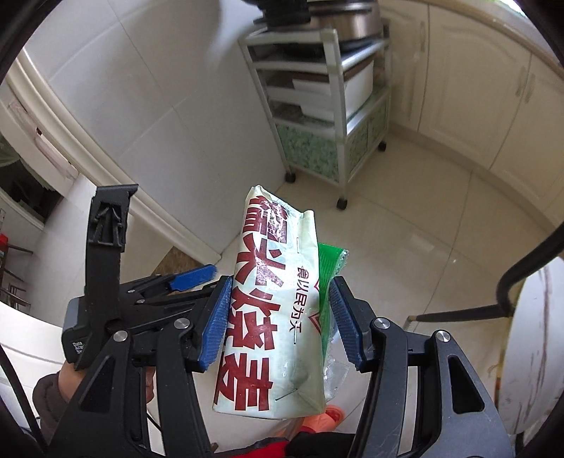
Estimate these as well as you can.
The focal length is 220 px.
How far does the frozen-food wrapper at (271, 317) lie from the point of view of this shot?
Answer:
101 mm
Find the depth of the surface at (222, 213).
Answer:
775 mm
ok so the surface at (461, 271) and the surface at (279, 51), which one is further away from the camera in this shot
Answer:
the surface at (461, 271)
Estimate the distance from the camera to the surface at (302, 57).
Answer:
386 mm
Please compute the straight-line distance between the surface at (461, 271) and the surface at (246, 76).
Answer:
924 mm
